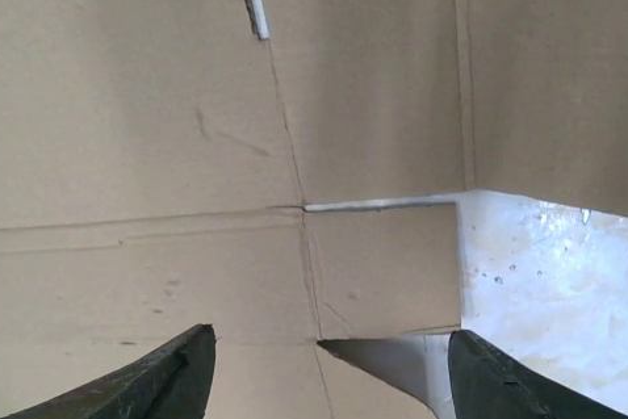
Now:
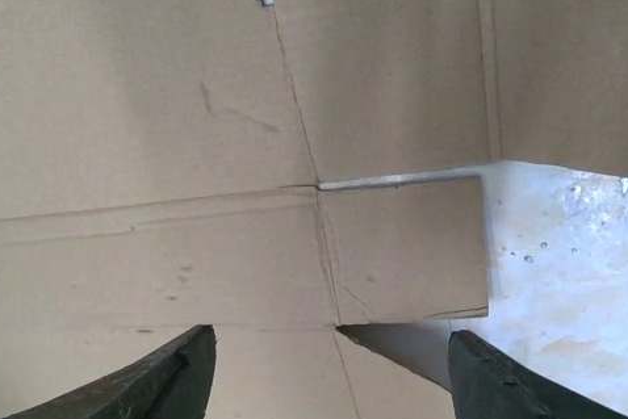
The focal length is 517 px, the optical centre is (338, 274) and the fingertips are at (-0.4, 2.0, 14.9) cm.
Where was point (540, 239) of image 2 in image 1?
[509, 262]
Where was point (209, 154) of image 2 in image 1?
[201, 174]
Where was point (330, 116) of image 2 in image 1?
[318, 143]
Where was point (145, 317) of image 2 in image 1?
[129, 329]
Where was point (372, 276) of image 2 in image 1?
[353, 293]
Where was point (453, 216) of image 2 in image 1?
[431, 238]
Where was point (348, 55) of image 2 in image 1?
[338, 89]
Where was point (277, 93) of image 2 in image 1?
[269, 121]
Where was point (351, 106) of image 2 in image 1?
[338, 135]
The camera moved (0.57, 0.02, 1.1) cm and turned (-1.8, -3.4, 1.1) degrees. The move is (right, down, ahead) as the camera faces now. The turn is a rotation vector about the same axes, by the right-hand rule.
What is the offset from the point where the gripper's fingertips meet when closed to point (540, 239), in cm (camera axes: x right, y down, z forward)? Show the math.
Match in image 1: (509, 262)
Lens distortion: small
Without the rotation = (509, 262) rotated by (1.8, 3.4, -1.1) degrees = (544, 242)
Shift in x = 544 - 540 = 4 px, too small to triangulate
Depth ≈ 17.9 cm
Right of the camera = (x - centre x) · depth / focal length = (540 - 338) · 17.9 / 517 = 7.0 cm
Down from the camera = (y - centre y) · depth / focal length = (239 - 274) · 17.9 / 517 = -1.2 cm
Offset = (right, down, depth) - fingertips = (7.0, -1.2, 17.9) - (-0.4, 2.0, 14.9) = (7.4, -3.2, 3.0) cm
Between the fingers? no
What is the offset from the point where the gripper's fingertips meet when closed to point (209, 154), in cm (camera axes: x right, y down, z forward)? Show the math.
Match in image 1: (201, 174)
Lens distortion: small
Without the rotation = (201, 174) rotated by (1.8, 3.4, -1.1) degrees = (231, 161)
Shift in x = 231 - 209 = 22 px
Pixels from centre = 231 - 338 = -107 px
Depth = (focal length · move right - pixels from centre · move ahead) / shift = (517 · 0.57 - (-107) · 1.1) / 22 = (294.69 - (-117.7)) / 22 = 412.39 / 22 = 18.7 cm
Right of the camera = (x - centre x) · depth / focal length = (209 - 338) · 18.7 / 517 = -4.7 cm
Down from the camera = (y - centre y) · depth / focal length = (154 - 274) · 18.7 / 517 = -4.3 cm
Offset = (right, down, depth) - fingertips = (-4.7, -4.3, 18.7) - (-0.4, 2.0, 14.9) = (-4.3, -6.3, 3.8) cm
Between the fingers? no
